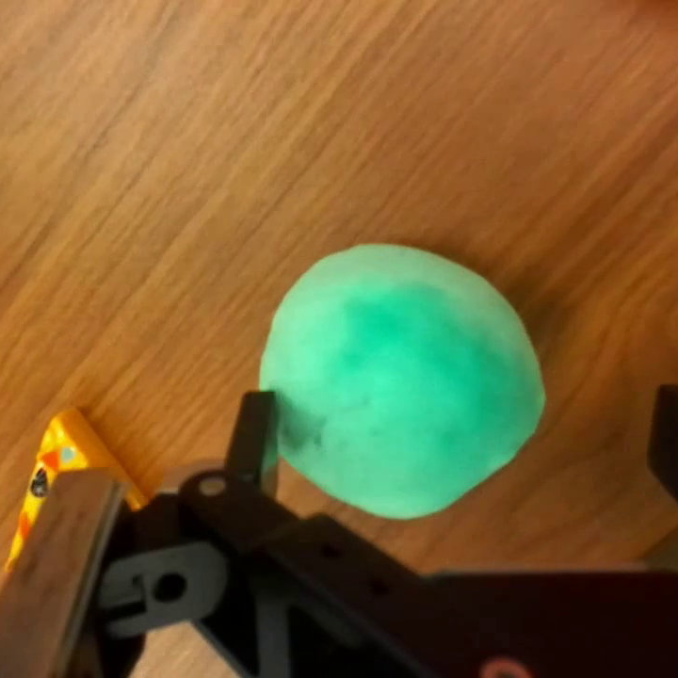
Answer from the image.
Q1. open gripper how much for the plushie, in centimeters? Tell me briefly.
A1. 6.8 centimetres wide.

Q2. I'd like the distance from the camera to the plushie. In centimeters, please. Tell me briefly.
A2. 15.4 centimetres, roughly.

